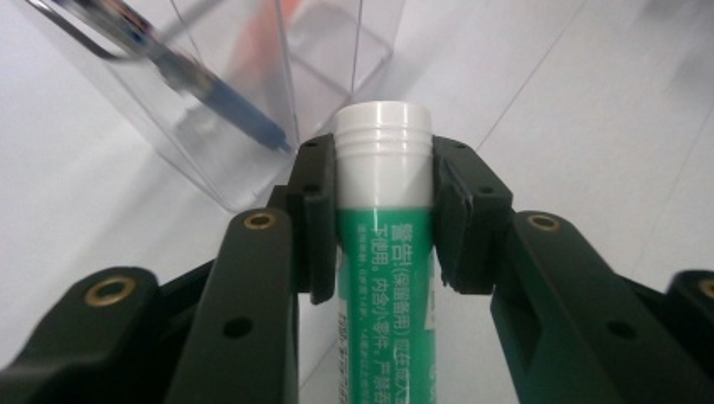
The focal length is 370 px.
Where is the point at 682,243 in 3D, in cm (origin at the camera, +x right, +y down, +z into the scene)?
(15.9, 2.0, 17.7)

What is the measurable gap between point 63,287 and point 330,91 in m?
0.14

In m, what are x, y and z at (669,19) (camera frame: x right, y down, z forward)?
(0.196, -0.115, 0.228)

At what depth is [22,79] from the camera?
18.4cm

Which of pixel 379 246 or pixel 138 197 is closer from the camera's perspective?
pixel 379 246

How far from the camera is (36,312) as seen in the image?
0.15 m

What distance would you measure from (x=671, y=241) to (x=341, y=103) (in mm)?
177

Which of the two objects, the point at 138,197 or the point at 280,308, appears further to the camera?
the point at 138,197

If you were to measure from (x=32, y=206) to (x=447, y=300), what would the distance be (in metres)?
0.19

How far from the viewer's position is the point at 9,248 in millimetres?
156

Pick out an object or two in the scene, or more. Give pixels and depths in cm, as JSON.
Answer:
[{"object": "pen", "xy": [181, 71], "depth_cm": 8.4}, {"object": "glue stick", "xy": [384, 253], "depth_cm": 7.7}]

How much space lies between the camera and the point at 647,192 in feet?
0.61

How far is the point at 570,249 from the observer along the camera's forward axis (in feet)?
0.22

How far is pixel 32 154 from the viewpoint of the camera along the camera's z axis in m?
0.17

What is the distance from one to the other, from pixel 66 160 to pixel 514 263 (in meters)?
0.20

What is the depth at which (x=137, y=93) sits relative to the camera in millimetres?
81

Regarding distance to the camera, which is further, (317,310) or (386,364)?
(317,310)

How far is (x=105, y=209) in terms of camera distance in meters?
0.16
